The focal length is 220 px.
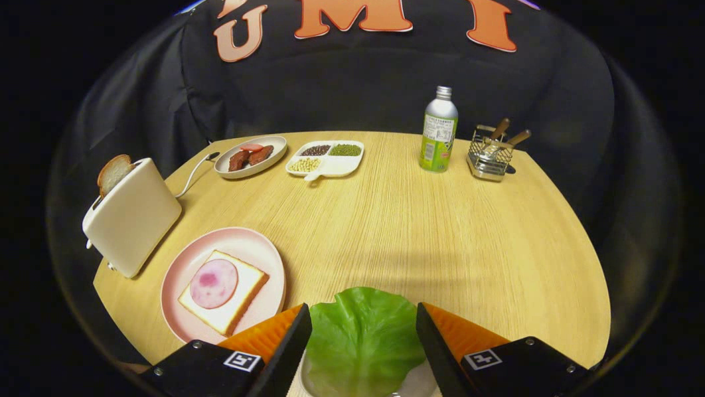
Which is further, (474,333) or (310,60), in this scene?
(310,60)

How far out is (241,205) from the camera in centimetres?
37.7

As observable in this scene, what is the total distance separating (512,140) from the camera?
0.288m

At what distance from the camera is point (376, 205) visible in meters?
0.334

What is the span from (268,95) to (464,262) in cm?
87.7

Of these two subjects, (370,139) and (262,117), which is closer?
(370,139)

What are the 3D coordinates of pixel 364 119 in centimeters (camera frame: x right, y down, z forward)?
(3.6, -29.9, 67.1)

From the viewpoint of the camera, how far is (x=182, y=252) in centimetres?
23.8

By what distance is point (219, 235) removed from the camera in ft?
0.899

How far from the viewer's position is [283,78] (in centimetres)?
64.4

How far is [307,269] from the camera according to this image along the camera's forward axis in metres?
0.254

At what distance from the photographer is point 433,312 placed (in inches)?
4.39

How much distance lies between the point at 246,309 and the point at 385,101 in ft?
2.194

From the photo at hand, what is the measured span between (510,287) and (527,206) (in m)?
0.187

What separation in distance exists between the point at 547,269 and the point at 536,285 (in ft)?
0.122

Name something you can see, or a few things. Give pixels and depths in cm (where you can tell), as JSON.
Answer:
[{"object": "clear tray", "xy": [415, 392]}, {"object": "pink plate", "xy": [259, 245], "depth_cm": 26.8}, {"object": "toaster", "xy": [130, 215]}, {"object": "bottle", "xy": [439, 132], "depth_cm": 32.2}]

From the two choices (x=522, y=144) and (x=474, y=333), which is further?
(x=522, y=144)

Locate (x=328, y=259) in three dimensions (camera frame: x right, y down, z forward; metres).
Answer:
(-0.032, 0.088, 0.265)
